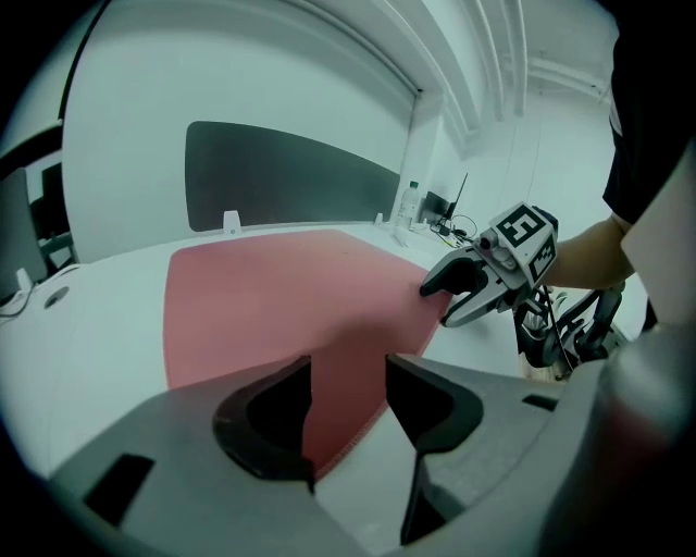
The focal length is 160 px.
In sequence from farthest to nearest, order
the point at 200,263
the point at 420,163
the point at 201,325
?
the point at 420,163
the point at 200,263
the point at 201,325

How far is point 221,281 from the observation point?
19.8cm

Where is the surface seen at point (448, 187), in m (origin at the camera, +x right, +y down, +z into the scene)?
(1.061, -0.963, 1.484)

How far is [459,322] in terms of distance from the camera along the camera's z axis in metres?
0.19

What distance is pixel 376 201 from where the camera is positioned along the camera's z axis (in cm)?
68.9

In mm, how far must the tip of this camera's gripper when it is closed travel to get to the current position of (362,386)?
39

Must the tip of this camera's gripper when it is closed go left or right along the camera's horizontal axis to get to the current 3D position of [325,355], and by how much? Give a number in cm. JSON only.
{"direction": "left", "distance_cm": 3.0}

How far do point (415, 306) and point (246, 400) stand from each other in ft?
0.77

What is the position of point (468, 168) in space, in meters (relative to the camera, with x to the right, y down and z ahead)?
(1.380, -1.274, 1.463)

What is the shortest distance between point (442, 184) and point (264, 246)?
167.0 centimetres

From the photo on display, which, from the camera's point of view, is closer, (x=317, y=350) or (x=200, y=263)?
(x=317, y=350)

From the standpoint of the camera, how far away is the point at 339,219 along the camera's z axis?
1.944 feet

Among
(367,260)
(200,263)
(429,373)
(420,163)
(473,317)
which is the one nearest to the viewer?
(429,373)

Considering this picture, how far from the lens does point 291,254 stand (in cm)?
31.0

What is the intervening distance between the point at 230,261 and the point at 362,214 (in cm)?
55.0

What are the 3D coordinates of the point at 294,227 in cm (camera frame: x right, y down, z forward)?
(-16.8, -15.0, 47.3)

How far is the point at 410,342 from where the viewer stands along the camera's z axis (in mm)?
171

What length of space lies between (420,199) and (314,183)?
0.95 meters

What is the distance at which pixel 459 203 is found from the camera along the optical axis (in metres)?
1.66

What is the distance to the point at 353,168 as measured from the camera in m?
0.51

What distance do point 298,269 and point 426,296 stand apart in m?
0.22

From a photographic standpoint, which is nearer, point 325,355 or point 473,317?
point 325,355

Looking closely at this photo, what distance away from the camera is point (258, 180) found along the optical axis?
0.33 metres

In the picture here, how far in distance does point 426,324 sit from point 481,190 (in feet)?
7.11

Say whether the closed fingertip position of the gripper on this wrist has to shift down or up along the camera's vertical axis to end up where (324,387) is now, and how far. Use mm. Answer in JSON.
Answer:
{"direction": "down", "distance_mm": 39}

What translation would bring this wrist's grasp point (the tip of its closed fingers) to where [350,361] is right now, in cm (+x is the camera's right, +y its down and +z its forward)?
(-0.7, 2.4, 3.1)

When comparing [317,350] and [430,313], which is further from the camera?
[430,313]
